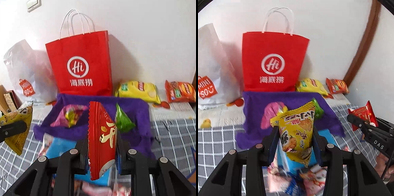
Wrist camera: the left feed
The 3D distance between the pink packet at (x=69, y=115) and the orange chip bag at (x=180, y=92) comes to 47 cm.
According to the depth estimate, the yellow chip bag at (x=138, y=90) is 40 cm from the camera.
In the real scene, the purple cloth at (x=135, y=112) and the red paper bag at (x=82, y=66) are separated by 24 cm, point to point.
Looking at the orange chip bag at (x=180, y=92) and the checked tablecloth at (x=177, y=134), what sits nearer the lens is the checked tablecloth.
